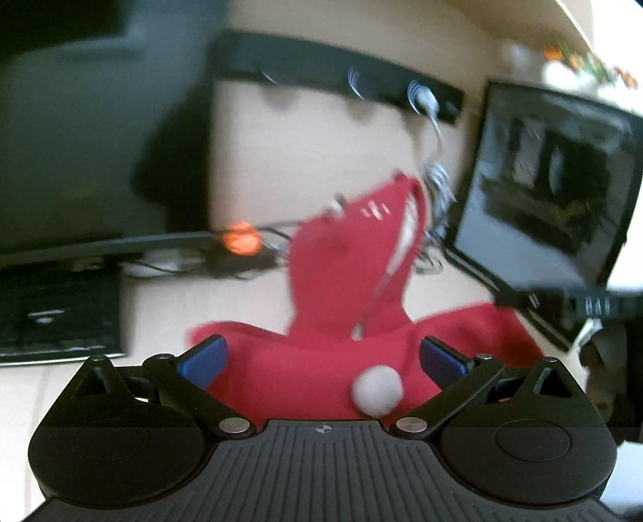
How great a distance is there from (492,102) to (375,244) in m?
0.42

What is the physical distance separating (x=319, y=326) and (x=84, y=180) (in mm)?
320

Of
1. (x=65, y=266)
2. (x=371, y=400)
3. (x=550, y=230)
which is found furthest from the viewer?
(x=550, y=230)

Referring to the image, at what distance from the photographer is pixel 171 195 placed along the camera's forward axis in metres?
0.30

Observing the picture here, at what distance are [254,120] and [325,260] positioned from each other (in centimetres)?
25.4

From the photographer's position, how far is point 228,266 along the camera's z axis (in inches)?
17.17

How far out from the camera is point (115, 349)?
0.26 m

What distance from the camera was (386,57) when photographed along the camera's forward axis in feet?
1.40

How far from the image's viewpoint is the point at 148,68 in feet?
0.75

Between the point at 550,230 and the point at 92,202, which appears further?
the point at 550,230

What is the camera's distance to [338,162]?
1.660 feet

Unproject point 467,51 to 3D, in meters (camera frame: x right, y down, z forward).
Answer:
(0.322, -0.478, 0.470)

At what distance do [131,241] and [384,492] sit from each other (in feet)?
1.17

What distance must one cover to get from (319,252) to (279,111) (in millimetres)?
247

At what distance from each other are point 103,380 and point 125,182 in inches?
11.19

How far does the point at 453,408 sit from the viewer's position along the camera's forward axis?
0.216 ft

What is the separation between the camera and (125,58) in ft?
0.69

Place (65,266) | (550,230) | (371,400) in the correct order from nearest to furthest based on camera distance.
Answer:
1. (371,400)
2. (65,266)
3. (550,230)

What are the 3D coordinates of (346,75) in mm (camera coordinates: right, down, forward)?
(42, -314, 411)

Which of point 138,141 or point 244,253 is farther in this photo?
point 244,253

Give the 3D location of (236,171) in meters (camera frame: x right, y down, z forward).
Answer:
(-0.133, -0.155, 0.444)

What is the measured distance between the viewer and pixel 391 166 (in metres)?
0.55

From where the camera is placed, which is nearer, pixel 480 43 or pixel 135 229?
pixel 135 229
